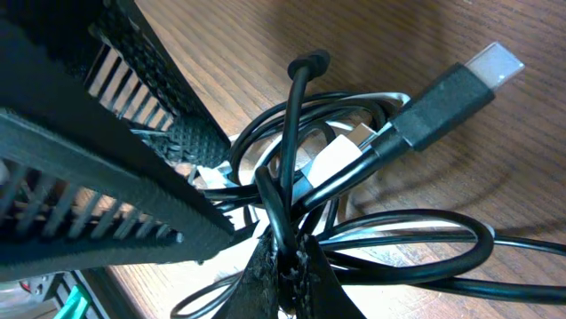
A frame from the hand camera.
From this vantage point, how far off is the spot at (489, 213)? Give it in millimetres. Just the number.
142
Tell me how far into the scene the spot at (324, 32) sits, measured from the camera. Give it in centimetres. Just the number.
17.8
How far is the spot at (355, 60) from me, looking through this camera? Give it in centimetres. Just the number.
17.0
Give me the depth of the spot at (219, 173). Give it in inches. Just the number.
5.2
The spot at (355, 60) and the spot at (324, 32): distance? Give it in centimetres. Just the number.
2.8
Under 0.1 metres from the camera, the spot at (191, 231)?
yes
